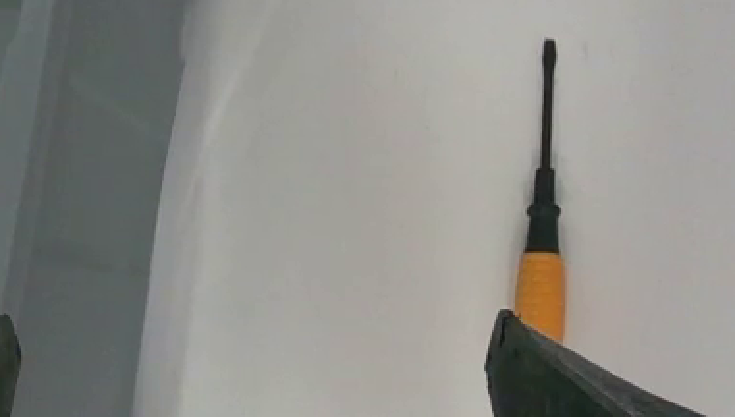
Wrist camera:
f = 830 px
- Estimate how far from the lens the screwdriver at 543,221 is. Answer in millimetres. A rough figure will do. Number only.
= 396
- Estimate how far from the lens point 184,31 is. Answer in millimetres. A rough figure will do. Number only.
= 436
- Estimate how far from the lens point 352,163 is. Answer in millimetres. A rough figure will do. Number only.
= 424
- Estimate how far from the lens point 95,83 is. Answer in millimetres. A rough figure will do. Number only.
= 330
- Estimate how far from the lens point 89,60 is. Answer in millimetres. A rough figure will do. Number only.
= 322
